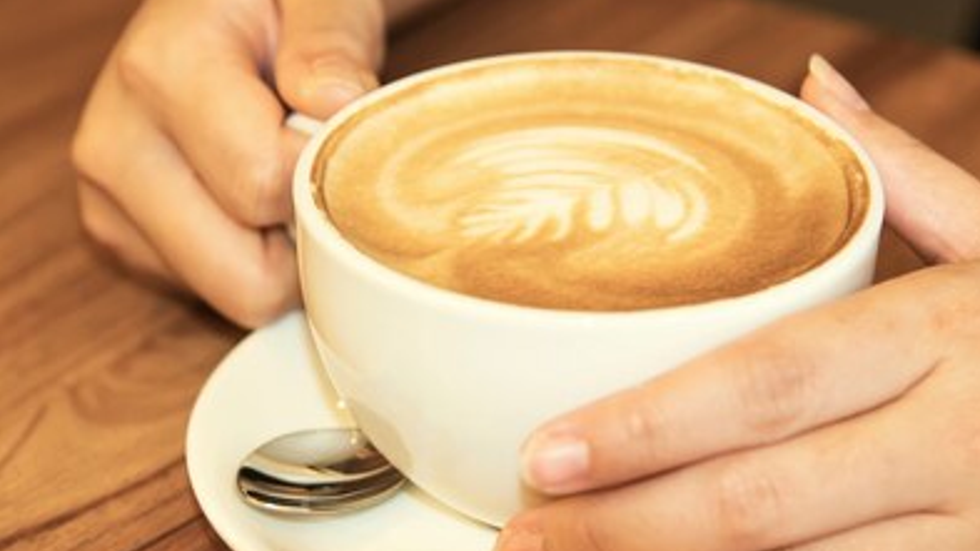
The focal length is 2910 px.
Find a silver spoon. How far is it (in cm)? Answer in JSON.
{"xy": [317, 474], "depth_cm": 58.0}
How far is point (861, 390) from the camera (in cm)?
52.1
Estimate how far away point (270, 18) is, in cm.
67.7
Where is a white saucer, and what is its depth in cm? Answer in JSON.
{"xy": [392, 539], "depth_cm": 57.4}
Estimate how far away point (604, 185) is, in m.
0.576
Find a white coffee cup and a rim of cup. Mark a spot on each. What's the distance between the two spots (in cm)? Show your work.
White coffee cup: pixel (514, 352), depth: about 52.3 cm
Rim of cup: pixel (512, 310), depth: about 52.0 cm
Offset in the image plane: about 0.8 cm
Depth offset = 52.3 - 52.0 = 0.3 cm
Straight-line distance = sqrt(offset in the image plane^2 + depth offset^2) = sqrt(0.8^2 + 0.3^2) = 0.9 cm
